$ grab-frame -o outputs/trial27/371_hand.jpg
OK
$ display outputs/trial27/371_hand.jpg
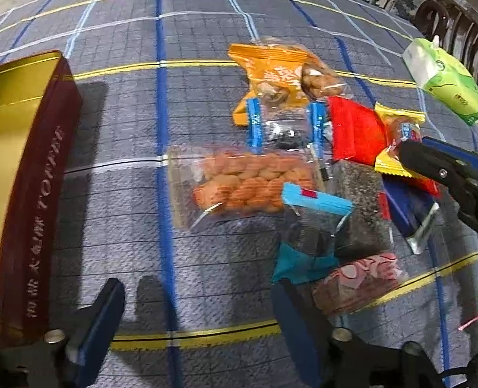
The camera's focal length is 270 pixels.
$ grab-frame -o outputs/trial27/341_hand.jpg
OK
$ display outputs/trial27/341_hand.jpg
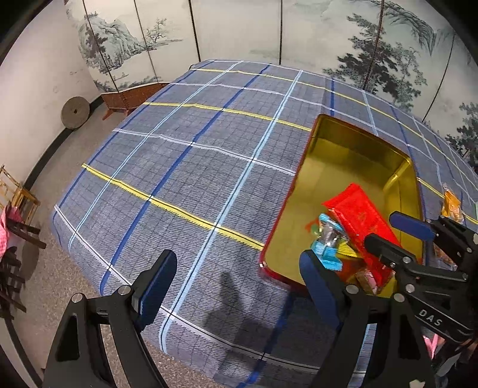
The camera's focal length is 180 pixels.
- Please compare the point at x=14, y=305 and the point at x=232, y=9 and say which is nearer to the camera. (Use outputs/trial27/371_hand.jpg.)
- The closer one is the point at x=14, y=305.
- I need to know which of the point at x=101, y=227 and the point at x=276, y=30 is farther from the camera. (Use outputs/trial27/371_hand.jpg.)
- It would be the point at x=276, y=30.
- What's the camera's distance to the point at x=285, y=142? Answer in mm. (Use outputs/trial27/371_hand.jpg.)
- Roughly 175 millimetres from the viewpoint.
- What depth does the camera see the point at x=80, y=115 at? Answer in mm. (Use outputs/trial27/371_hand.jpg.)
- The point at x=80, y=115 sits about 176 millimetres away.
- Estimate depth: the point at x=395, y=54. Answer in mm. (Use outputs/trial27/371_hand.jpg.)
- Roughly 335 millimetres from the viewpoint.
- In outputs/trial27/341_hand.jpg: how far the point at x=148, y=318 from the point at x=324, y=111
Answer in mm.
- It's about 412 millimetres.
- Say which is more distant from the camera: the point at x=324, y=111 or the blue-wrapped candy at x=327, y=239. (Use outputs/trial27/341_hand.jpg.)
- The point at x=324, y=111.
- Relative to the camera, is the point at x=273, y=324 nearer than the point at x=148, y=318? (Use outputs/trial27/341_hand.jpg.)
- No
